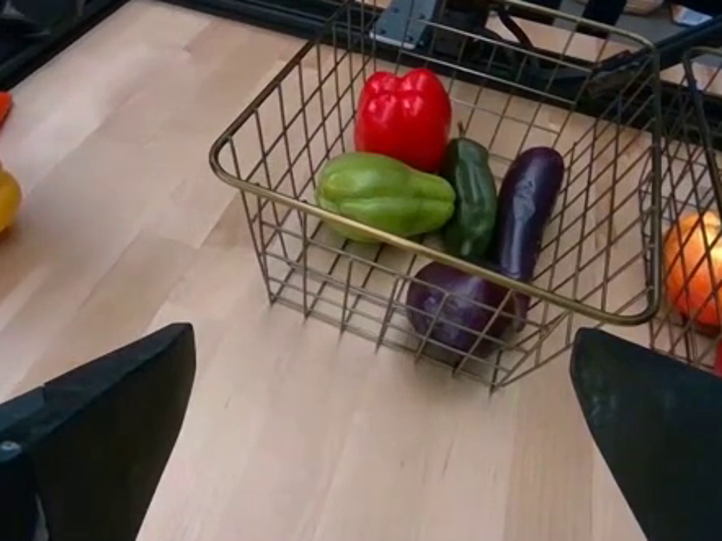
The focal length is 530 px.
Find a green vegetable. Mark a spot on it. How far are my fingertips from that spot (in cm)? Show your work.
Where the fingertips would meet: at (378, 355), depth ≈ 11.0 cm
Green vegetable: at (378, 192), depth ≈ 35.2 cm
Ahead = object depth − fingertip depth = 35.2 − 11.0 = 24.2 cm
Right of the fingertips ≈ 2.2 cm
Down from the fingertips ≈ -6.6 cm
Straight-line distance = √(ahead² + right² + down²) = √(24.2² + 2.2² + (-6.6)²) = 25.2 cm
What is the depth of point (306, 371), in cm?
32.0
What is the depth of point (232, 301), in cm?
34.6
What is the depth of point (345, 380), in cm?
31.9
